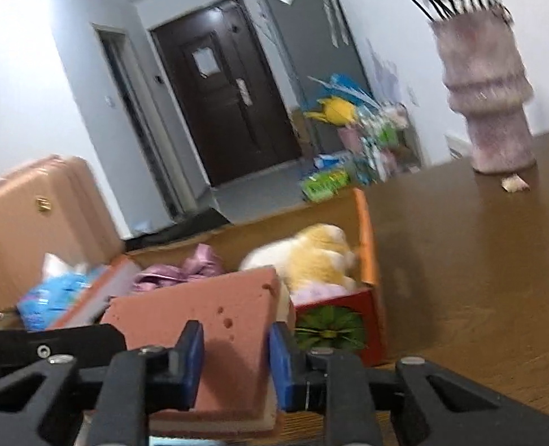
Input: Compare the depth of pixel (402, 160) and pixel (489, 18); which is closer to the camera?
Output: That's pixel (489, 18).
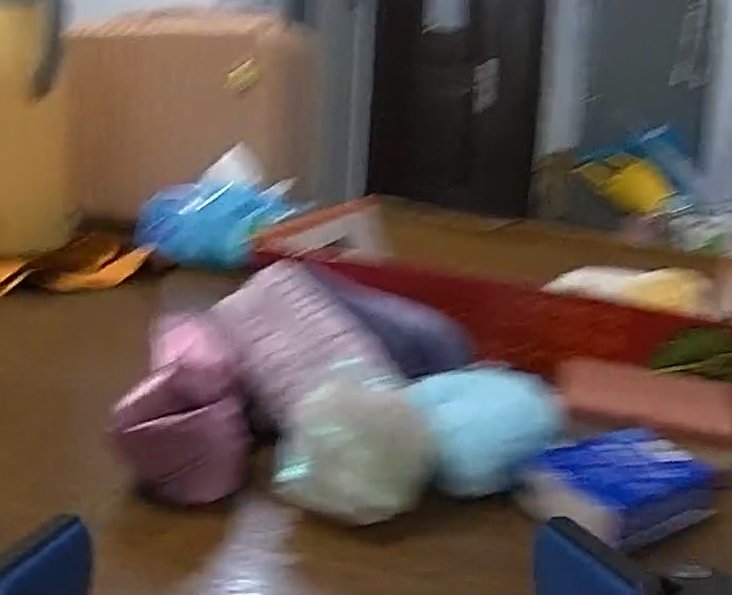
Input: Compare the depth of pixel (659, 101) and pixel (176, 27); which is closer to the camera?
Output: That's pixel (176, 27).
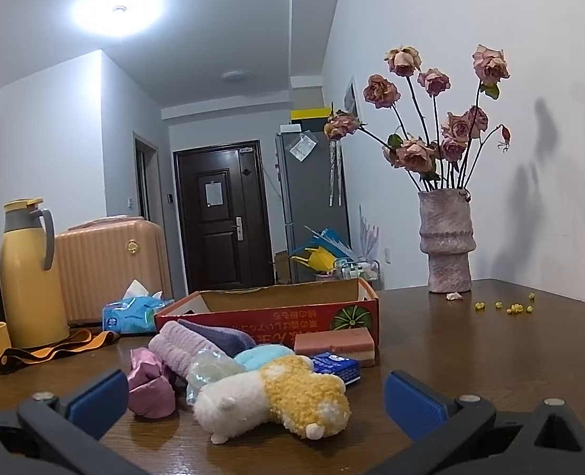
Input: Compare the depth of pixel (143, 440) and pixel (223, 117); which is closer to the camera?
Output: That's pixel (143, 440).
